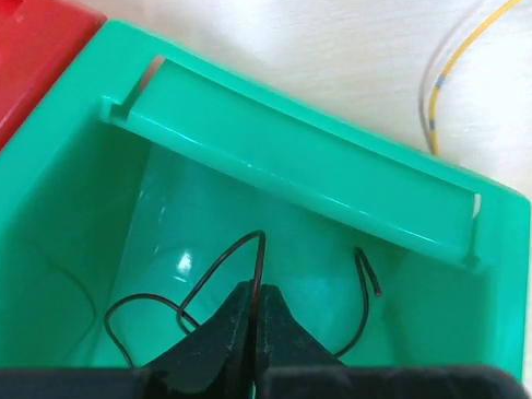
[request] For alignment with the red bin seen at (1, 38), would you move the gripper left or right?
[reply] Left.
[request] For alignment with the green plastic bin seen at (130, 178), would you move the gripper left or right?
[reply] Left.
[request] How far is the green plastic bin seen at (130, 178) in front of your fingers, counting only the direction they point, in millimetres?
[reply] Roughly 21 millimetres.
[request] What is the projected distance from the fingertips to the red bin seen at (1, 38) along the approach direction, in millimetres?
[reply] Roughly 14 millimetres.
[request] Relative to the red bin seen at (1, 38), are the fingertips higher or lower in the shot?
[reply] Lower.
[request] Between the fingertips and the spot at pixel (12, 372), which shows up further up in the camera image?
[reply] The fingertips.
